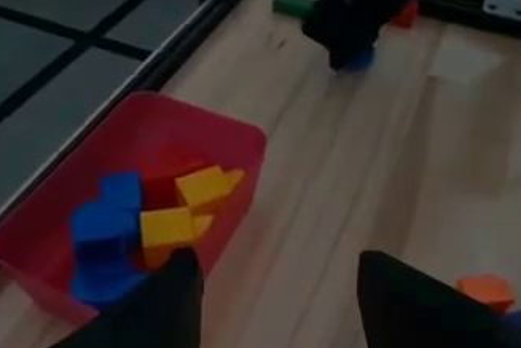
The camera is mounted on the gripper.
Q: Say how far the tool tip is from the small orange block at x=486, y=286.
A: around 0.291 m
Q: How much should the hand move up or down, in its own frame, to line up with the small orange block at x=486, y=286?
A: down 0.127 m
